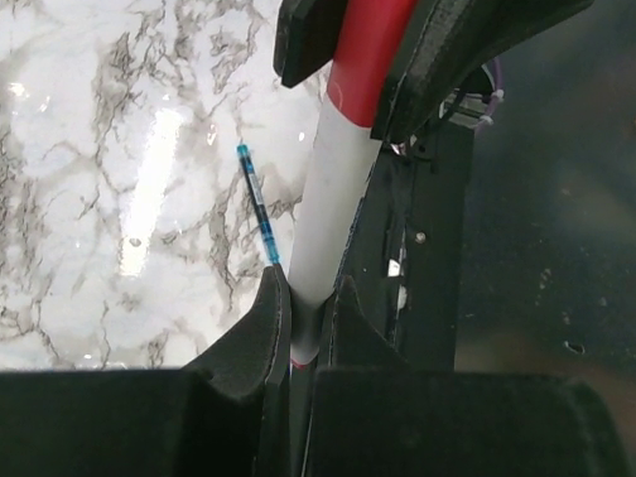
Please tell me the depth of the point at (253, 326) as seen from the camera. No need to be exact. About 0.10 m from the camera.
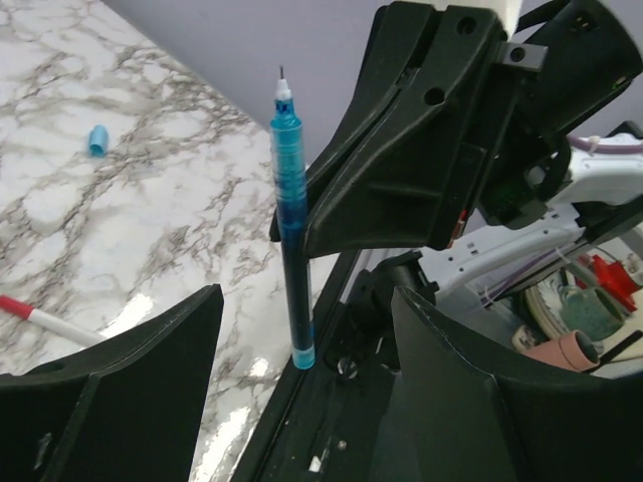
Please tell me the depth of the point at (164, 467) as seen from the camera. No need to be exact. About 0.10 m from the camera.
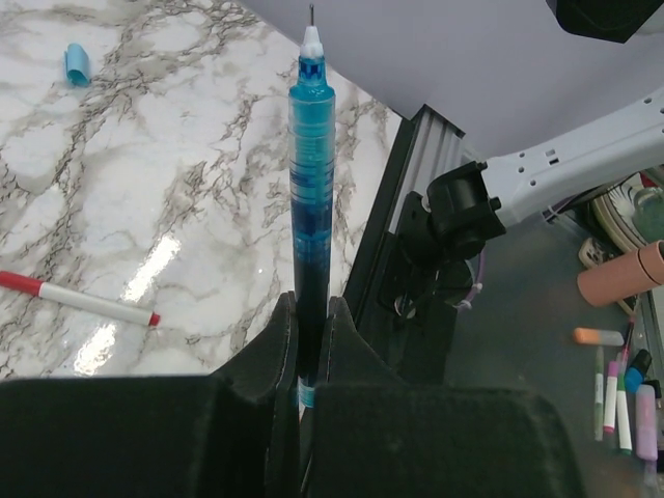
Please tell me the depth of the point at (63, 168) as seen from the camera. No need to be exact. About 0.38 m from the camera.
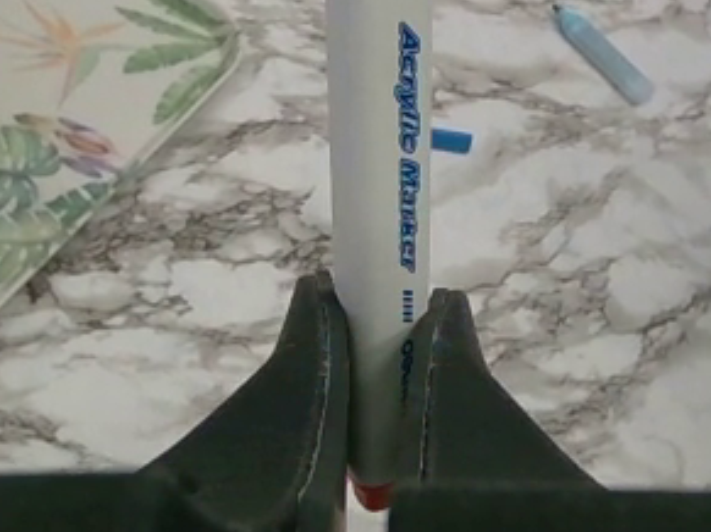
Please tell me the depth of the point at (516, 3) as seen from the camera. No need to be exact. About 0.72 m from the camera.
